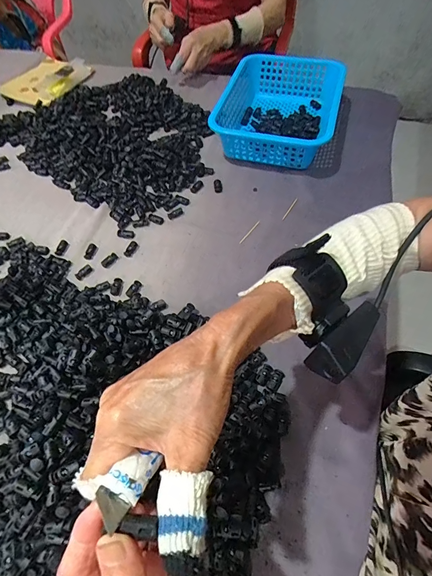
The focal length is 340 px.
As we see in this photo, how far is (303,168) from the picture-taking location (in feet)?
2.138

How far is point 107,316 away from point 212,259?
0.186 metres

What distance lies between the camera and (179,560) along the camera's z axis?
156 mm

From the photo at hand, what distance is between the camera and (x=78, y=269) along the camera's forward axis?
0.545m

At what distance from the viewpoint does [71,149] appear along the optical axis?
68.7cm

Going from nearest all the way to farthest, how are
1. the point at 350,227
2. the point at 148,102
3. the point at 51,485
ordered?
the point at 350,227 → the point at 51,485 → the point at 148,102

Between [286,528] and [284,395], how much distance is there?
13.4 centimetres

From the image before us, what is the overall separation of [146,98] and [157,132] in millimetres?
98

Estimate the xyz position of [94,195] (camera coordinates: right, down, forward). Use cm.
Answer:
(-22.0, -16.8, 62.3)

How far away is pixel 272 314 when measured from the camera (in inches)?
9.05

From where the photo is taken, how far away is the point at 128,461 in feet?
0.612

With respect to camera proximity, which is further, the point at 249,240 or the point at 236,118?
the point at 236,118

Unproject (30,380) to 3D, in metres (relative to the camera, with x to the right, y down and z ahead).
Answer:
(-0.225, 0.112, 0.416)

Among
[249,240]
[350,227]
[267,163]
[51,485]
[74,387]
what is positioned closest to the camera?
[350,227]

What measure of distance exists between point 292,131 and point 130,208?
0.365 metres

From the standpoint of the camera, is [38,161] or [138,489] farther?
[38,161]

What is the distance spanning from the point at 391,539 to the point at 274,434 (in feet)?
0.454

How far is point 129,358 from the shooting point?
0.429 metres

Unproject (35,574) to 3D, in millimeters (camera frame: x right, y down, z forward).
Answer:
(-167, 264, 316)

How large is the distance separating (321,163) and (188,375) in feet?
1.962

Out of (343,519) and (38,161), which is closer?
(343,519)

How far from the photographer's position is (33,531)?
31.8 centimetres

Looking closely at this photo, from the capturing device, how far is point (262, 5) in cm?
89.5
